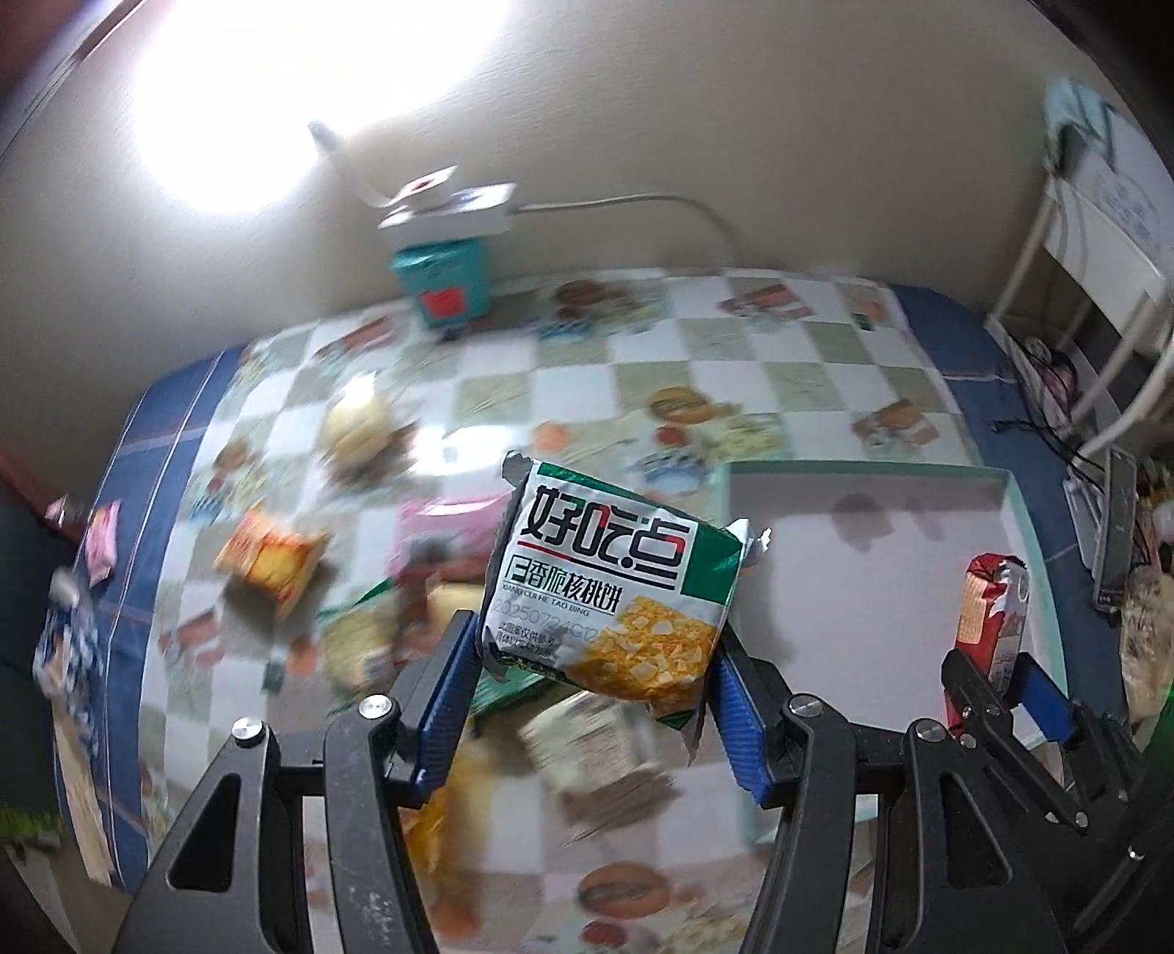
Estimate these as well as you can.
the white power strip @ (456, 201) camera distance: 31.7 centimetres
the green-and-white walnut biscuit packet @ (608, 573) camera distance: 10.5 centimetres
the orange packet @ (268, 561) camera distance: 25.9 centimetres
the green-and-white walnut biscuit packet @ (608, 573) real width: 5.7 centimetres
